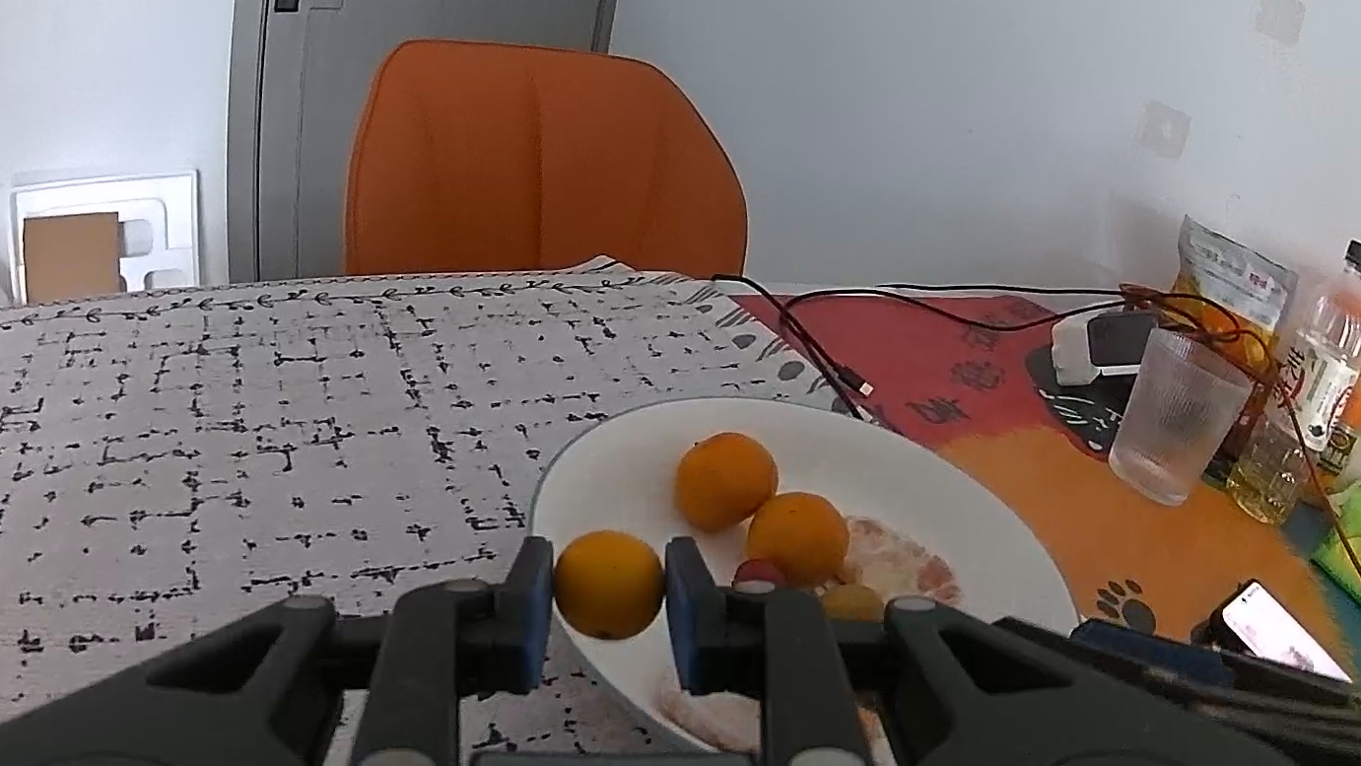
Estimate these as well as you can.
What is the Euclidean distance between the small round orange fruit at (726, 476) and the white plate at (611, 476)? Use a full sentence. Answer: From the small round orange fruit at (726, 476) to the white plate at (611, 476) it is 4.4 cm.
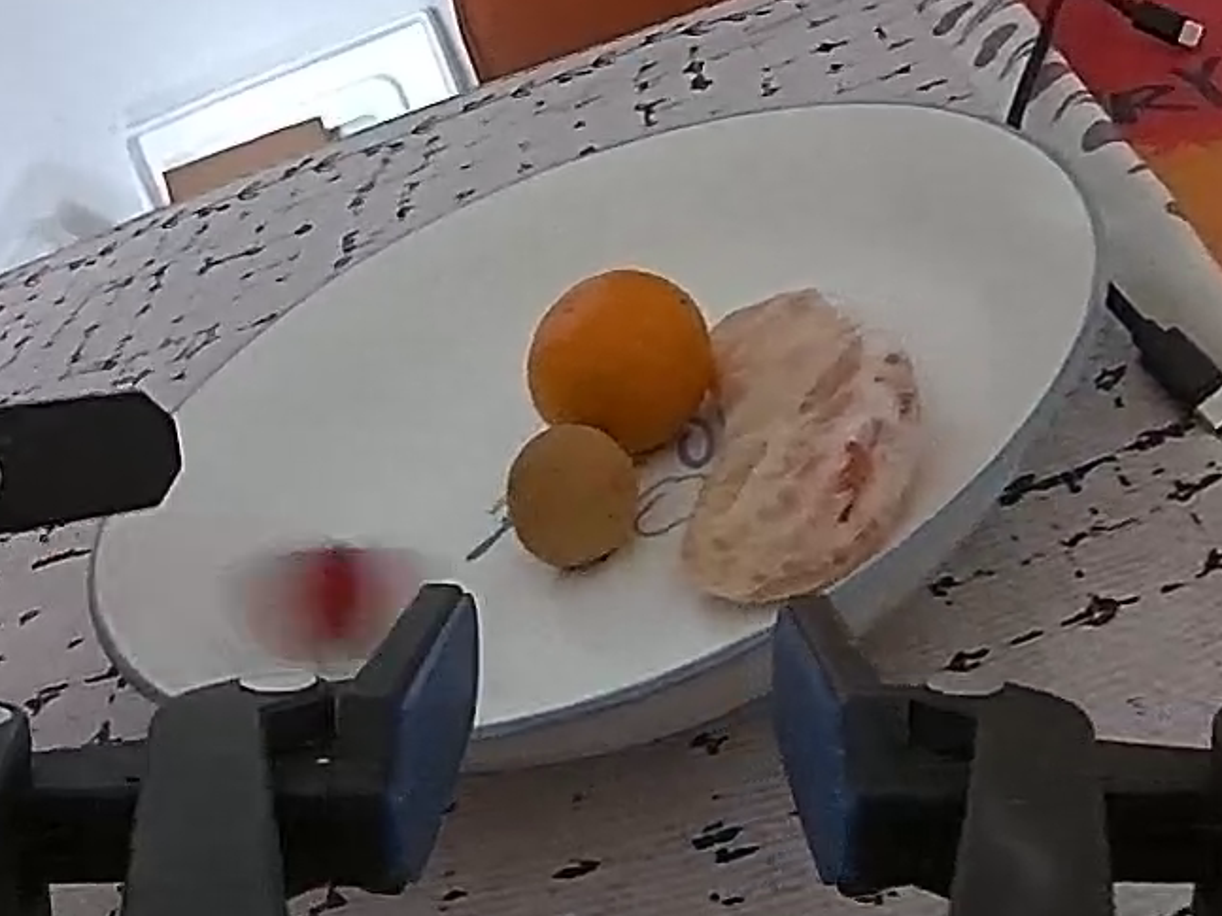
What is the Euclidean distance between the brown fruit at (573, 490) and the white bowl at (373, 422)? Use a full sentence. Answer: From the brown fruit at (573, 490) to the white bowl at (373, 422) it is 8.3 cm.
